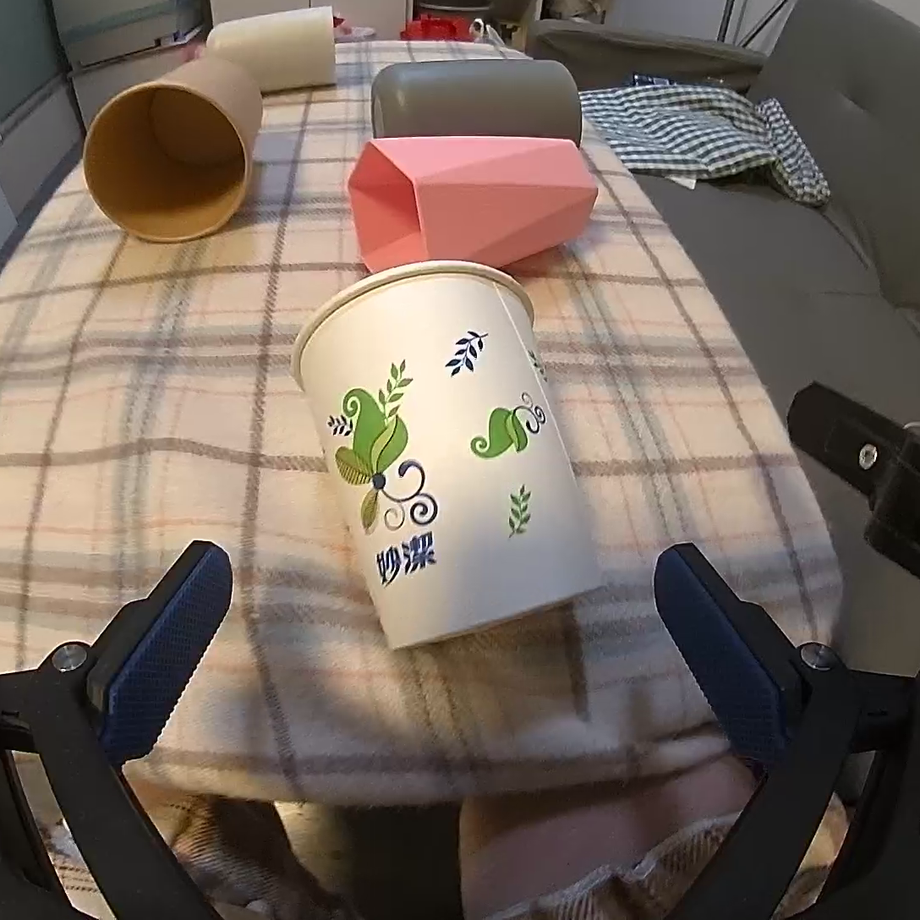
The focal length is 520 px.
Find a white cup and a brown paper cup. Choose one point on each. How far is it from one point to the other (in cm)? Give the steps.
White cup: at (417, 368), depth ≈ 11.2 cm
Brown paper cup: at (172, 143), depth ≈ 26.0 cm
Difference in the image plane ≈ 22.0 cm
Depth difference = 26.0 - 11.2 = 14.8 cm
Straight-line distance = √(difference in the image plane² + depth difference²) = √(22.0² + 14.8²) = 26.5 cm
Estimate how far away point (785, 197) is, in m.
0.728
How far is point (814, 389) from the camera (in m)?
0.113
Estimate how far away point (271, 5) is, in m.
1.336
